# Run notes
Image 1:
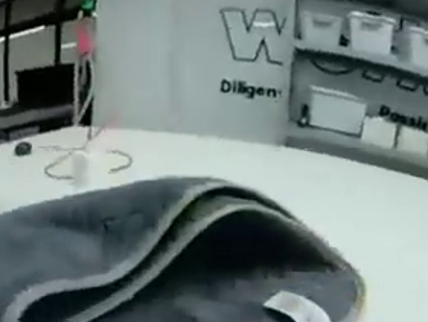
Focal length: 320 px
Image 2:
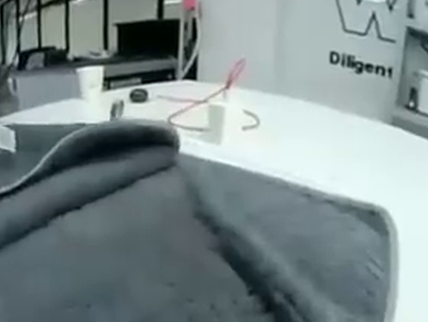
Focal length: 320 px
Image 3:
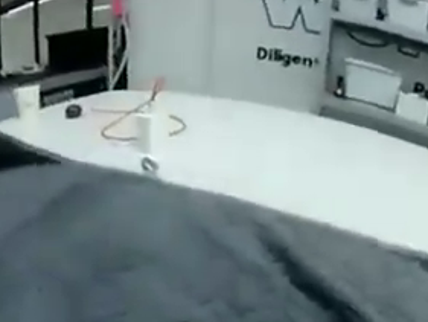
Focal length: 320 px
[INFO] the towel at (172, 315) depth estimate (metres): 0.191
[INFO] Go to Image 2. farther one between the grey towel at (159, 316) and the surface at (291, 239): surface at (291, 239)
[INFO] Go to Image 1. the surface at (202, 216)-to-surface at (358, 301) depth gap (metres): 0.039
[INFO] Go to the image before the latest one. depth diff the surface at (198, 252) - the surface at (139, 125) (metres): -0.105
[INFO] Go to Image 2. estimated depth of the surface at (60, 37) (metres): 4.253
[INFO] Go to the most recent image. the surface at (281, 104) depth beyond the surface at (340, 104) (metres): 0.589
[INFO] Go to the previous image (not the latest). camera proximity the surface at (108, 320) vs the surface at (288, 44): surface at (108, 320)
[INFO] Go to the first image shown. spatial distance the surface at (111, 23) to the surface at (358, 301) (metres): 2.862
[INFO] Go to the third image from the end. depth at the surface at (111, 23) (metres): 2.565
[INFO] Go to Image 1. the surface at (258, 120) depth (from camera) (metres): 2.598
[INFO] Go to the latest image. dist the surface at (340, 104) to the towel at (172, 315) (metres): 2.059
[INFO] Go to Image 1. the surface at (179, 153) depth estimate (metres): 0.751
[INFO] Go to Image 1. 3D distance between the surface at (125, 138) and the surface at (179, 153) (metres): 0.259
